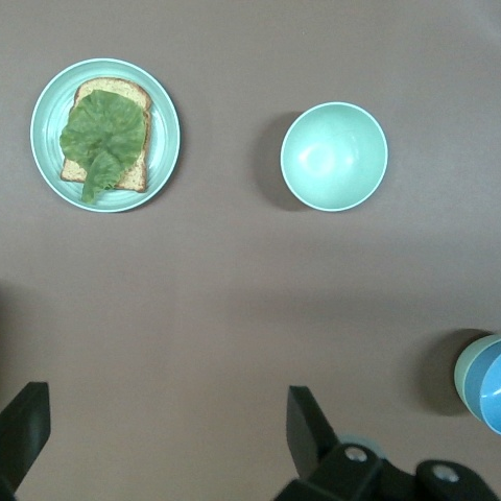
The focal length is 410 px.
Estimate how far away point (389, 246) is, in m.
0.57
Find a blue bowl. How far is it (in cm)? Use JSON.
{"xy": [496, 376], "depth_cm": 56.5}
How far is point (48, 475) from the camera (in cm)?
63.2
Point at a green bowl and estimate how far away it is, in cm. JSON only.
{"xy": [333, 148], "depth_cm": 54.8}
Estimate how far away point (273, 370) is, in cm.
60.1
